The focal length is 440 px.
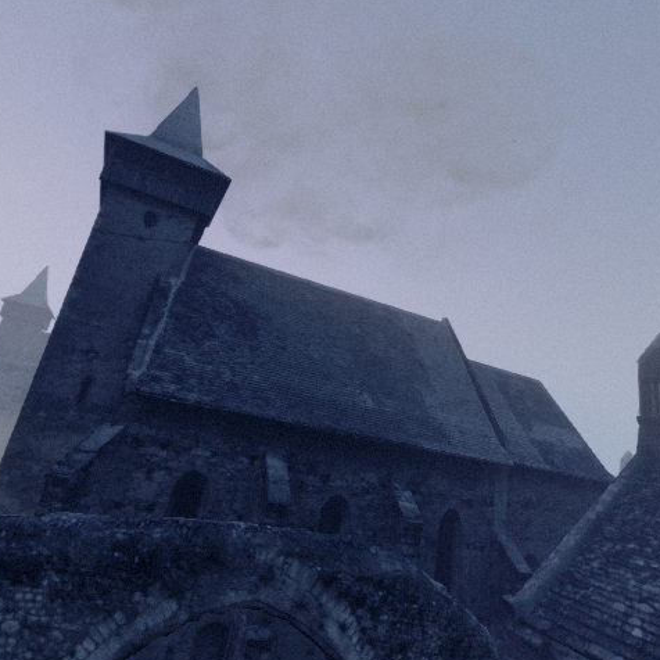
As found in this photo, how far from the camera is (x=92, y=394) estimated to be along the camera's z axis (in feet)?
44.9

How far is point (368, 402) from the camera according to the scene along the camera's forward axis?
50.5 ft

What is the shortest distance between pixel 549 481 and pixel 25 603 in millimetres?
17176

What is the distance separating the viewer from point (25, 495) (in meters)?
12.6

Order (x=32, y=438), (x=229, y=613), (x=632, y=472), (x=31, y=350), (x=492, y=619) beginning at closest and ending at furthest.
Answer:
1. (x=229, y=613)
2. (x=32, y=438)
3. (x=492, y=619)
4. (x=632, y=472)
5. (x=31, y=350)

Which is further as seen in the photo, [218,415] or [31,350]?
[31,350]

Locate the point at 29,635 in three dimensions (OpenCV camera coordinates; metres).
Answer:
(-4.63, 4.70, 7.21)

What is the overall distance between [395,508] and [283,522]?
3.84m

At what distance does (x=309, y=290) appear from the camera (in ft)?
61.8

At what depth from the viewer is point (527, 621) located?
43.8 ft

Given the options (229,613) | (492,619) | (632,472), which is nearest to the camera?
(229,613)

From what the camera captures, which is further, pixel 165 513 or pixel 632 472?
pixel 632 472

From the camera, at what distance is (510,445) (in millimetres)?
17664

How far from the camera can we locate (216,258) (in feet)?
57.6

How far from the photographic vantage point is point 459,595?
14900 millimetres

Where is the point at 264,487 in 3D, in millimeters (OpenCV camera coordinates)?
(-1762, 4190, 12219)

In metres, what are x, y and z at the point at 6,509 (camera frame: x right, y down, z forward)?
(-8.72, 4.80, 12.37)

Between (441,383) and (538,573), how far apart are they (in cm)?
695

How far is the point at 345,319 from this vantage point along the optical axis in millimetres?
18456

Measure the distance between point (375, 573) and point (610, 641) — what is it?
24.0 ft

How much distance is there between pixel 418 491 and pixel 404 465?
98cm

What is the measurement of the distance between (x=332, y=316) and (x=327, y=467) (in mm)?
6431

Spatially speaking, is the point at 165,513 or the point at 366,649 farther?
the point at 165,513
